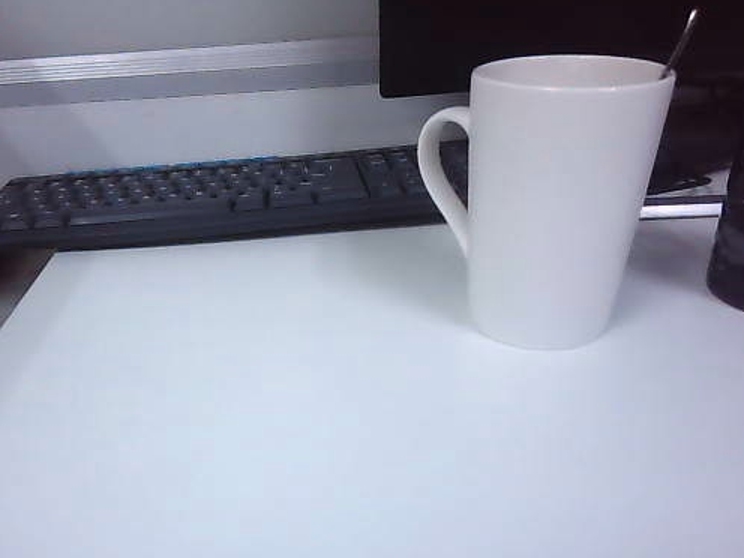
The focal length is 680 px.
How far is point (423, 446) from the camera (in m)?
0.28
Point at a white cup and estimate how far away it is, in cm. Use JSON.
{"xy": [557, 204], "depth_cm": 29.5}
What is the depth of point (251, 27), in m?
0.55
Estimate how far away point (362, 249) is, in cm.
45.6
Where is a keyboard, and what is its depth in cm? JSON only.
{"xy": [213, 197], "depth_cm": 49.8}
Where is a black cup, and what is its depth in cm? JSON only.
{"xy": [740, 219], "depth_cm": 34.6}
